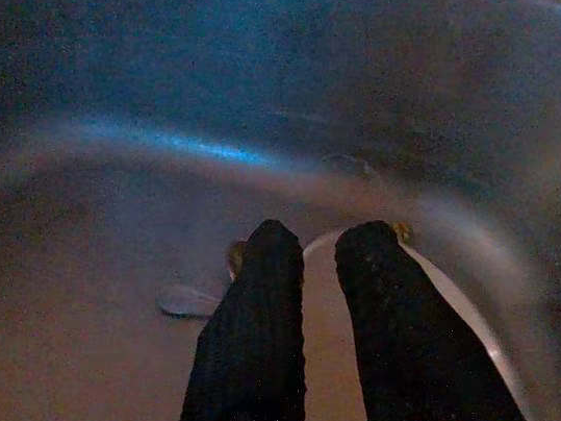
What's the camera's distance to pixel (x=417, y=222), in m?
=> 0.342 m
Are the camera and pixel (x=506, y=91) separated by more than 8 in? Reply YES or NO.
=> YES
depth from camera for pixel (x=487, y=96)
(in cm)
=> 27.8 cm
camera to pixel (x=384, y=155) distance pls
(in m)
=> 0.332 m
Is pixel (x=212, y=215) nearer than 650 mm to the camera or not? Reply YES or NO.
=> YES
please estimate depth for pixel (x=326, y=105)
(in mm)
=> 315 mm
